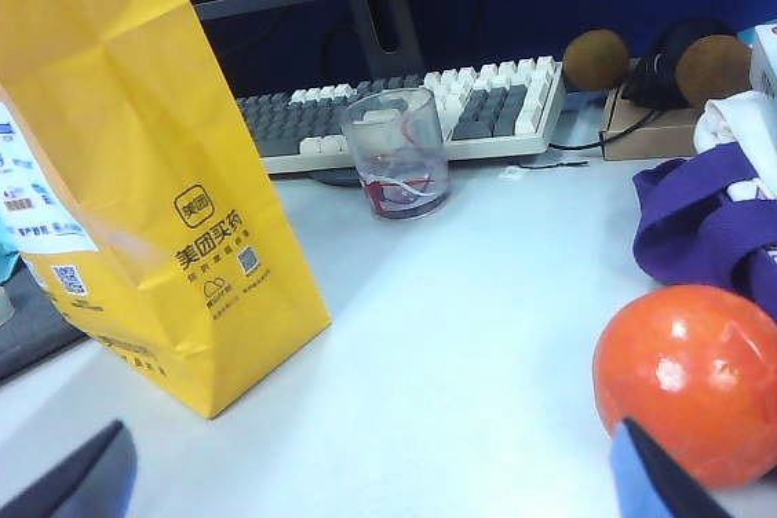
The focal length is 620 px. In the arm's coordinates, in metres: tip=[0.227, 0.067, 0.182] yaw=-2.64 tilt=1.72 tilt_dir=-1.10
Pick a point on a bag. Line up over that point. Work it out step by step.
Bag: pixel (138, 204)
Spot straight below the gripper: below the picture
Error right in the picture ≈ -0.154 m
Error up in the picture ≈ 0.211 m
Picture right, in the arm's axes = (cos(yaw), sin(yaw)) = (cos(-2.64), sin(-2.64)) = (-0.877, -0.481)
Picture up, in the arm's axes = (-sin(yaw), cos(yaw)) = (0.481, -0.877)
Move = error right × picture right + error up × picture up = -0.154 × (-0.877, -0.481) + 0.211 × (0.481, -0.877) = (0.237, -0.111) m
Goal = tip + move = (0.227, 0.067) + (0.237, -0.111) = (0.464, -0.044) m
Distance to move = √(0.237² + (-0.111)²) = 0.262 m
Lined up already (within 0.02 m)? 0.262 ≥ 0.02, so no
